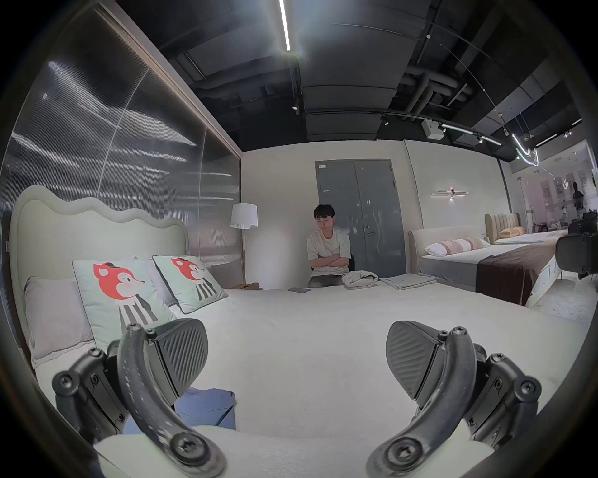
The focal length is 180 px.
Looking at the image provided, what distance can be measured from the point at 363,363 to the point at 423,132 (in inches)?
174.66

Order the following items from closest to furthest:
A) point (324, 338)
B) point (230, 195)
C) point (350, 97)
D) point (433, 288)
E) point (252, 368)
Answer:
point (252, 368) < point (324, 338) < point (433, 288) < point (350, 97) < point (230, 195)

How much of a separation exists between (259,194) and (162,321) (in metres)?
2.693

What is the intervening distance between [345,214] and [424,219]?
151.7 centimetres

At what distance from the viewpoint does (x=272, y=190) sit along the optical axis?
295.1cm

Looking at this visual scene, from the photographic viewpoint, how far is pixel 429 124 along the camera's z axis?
257.9 cm

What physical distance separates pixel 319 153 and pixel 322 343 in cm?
308.5

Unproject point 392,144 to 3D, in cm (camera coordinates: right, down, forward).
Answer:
(181.5, -183.3, 284.0)

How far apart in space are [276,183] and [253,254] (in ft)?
4.191

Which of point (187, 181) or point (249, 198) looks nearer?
point (187, 181)

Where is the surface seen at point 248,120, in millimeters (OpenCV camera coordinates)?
(-1090, -2507, 3107)

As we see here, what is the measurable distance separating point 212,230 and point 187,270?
1.213 meters

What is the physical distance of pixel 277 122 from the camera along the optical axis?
3045mm

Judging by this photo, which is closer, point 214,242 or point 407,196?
point 214,242

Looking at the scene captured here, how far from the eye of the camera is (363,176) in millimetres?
2855

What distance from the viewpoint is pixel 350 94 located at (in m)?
1.789

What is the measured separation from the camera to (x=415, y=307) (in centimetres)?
61.7

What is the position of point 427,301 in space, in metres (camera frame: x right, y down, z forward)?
(0.592, 0.291, 0.645)

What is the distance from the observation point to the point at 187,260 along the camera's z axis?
100.8 centimetres

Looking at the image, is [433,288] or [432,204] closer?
[433,288]

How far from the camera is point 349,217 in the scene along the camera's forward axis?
2.835 m

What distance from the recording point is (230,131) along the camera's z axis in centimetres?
311.9

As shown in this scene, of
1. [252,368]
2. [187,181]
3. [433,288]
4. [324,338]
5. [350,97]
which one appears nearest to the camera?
[252,368]
